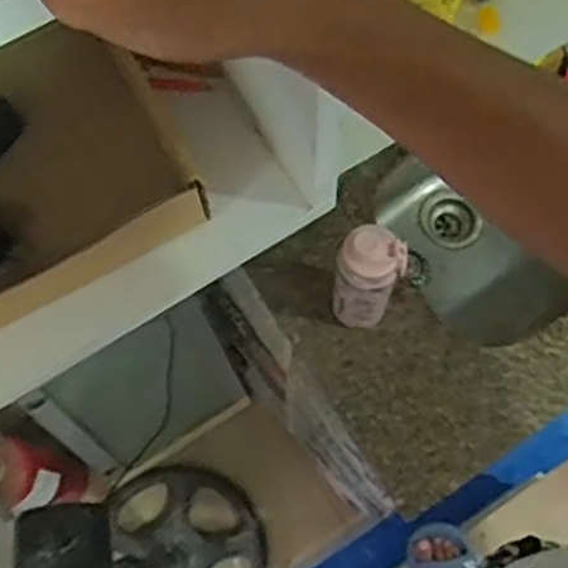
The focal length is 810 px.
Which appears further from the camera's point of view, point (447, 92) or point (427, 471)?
point (427, 471)

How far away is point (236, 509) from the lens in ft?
6.806

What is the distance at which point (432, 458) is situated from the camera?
45.39 inches

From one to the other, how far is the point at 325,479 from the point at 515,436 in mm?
903

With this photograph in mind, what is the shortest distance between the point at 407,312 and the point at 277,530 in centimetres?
107.8

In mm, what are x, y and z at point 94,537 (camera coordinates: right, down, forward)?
(-226, 301, 1009)

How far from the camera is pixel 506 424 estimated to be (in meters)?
1.162

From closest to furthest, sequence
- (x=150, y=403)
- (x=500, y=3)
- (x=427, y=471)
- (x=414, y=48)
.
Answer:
(x=414, y=48)
(x=500, y=3)
(x=427, y=471)
(x=150, y=403)

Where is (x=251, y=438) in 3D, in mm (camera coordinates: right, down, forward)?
(-78, 382, 2054)

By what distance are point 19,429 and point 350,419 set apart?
3.068 feet

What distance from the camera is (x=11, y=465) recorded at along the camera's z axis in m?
1.627

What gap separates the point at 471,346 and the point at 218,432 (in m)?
0.997

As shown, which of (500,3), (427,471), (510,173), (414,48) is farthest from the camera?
(427,471)

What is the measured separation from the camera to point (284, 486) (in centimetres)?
207.5

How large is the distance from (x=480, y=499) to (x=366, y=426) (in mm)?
957

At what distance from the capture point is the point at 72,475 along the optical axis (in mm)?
1927

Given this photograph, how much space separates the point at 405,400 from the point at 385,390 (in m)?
0.032

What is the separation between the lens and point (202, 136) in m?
0.620

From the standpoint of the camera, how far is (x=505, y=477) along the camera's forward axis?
2017mm

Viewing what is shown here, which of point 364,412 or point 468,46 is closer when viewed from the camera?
point 468,46

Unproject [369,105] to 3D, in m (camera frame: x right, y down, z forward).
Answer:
(0.030, -0.063, 0.278)

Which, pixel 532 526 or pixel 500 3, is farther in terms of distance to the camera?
pixel 532 526

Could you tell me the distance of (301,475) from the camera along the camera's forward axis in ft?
6.754
